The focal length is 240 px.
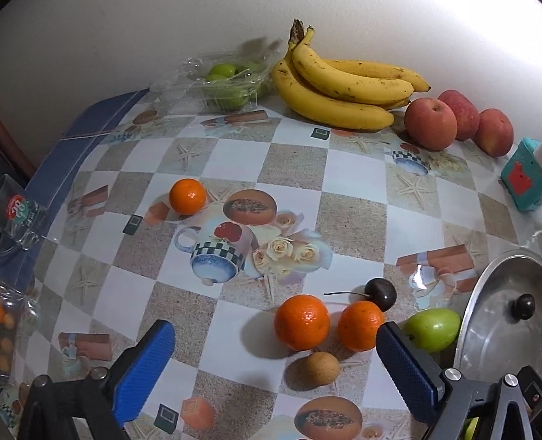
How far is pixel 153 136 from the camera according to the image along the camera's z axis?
0.32m

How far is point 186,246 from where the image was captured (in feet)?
0.72

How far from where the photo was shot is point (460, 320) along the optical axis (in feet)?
0.44

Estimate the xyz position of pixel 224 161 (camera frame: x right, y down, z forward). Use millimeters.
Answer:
(-53, -67, 270)

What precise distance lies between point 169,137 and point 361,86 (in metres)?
0.26

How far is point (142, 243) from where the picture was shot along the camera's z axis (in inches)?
8.95

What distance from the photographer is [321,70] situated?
254 millimetres

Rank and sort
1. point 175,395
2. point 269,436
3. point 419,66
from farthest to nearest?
point 419,66
point 175,395
point 269,436

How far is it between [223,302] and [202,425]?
108 millimetres

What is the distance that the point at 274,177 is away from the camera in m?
0.25

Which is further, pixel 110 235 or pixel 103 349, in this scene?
pixel 110 235

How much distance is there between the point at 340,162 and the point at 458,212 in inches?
5.79

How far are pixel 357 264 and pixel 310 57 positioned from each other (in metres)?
0.26

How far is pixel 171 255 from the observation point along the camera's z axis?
217 millimetres

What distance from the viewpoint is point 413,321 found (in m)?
0.14

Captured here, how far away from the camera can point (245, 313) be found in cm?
18.3

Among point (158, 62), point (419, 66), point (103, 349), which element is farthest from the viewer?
point (158, 62)

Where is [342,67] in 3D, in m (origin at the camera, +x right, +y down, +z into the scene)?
(0.094, -0.210, 0.273)

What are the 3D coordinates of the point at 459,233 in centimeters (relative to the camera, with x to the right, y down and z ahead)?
(19.7, 0.7, 19.8)

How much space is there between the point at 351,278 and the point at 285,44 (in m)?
0.38

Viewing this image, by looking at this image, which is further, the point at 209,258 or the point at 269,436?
the point at 209,258

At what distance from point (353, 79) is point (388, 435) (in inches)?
14.22

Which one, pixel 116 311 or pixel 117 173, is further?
pixel 117 173
